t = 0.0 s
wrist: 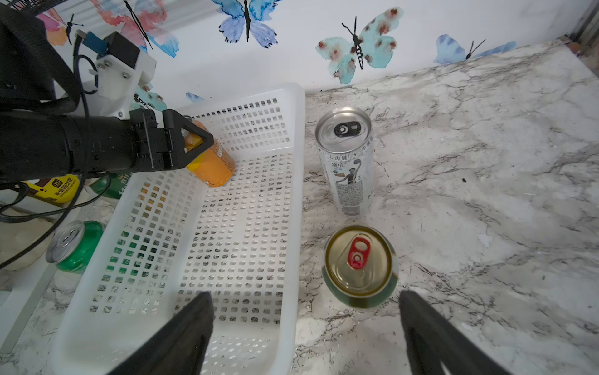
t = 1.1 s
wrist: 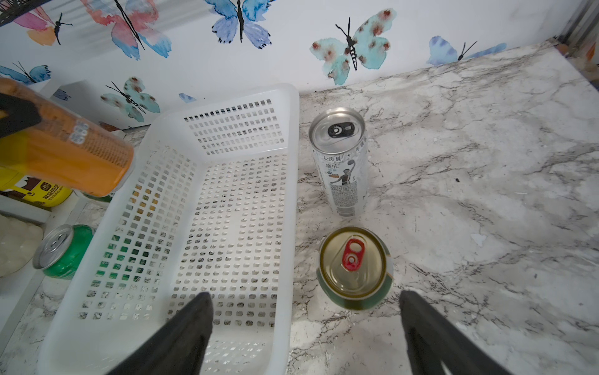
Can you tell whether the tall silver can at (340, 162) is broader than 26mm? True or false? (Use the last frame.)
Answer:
true
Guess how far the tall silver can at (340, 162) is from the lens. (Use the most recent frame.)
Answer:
The depth is 192mm.
